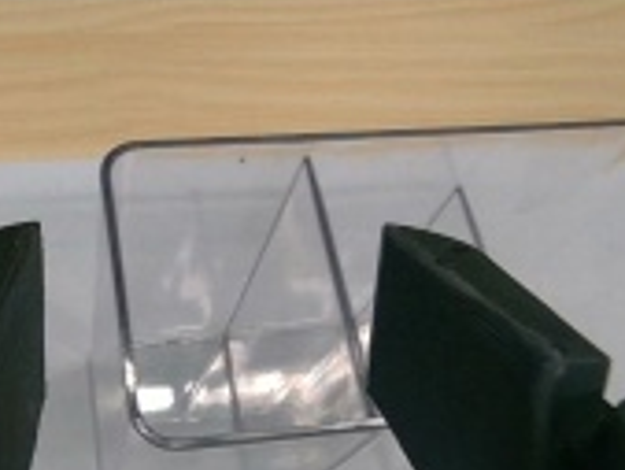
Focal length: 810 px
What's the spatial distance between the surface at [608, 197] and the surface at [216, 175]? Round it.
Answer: About 9 cm.
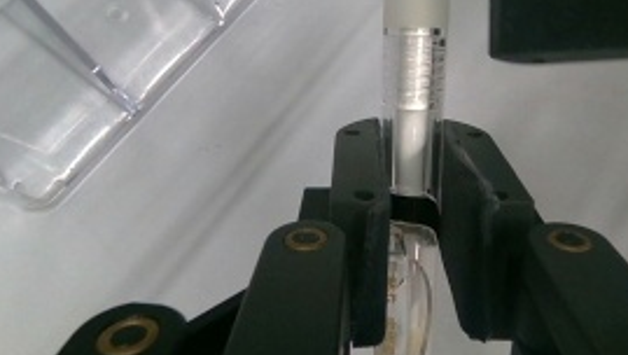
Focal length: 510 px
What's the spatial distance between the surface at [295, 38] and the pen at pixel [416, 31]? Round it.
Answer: About 9 cm.
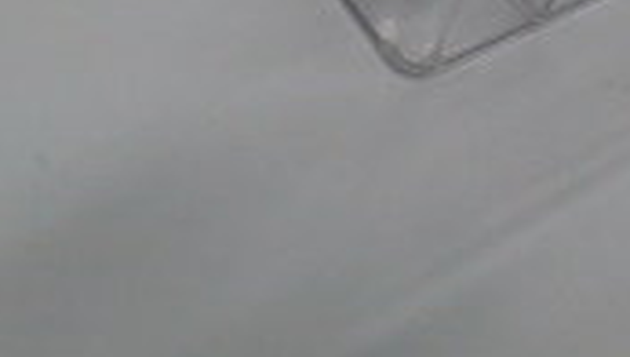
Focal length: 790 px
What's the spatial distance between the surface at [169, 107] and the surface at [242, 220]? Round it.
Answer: About 3 cm.
